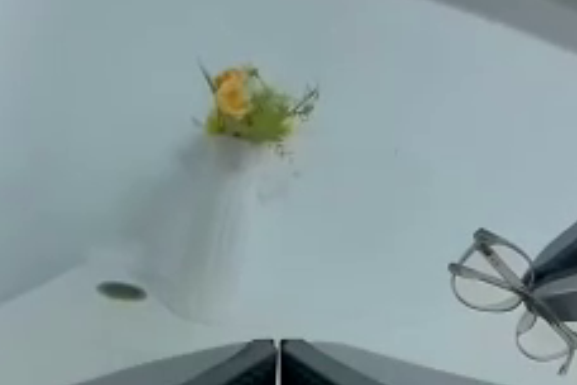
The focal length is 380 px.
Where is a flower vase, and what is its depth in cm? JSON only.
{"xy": [213, 244], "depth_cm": 46.7}
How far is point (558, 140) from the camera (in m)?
0.647
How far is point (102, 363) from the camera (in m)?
0.311
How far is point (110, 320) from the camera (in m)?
0.400
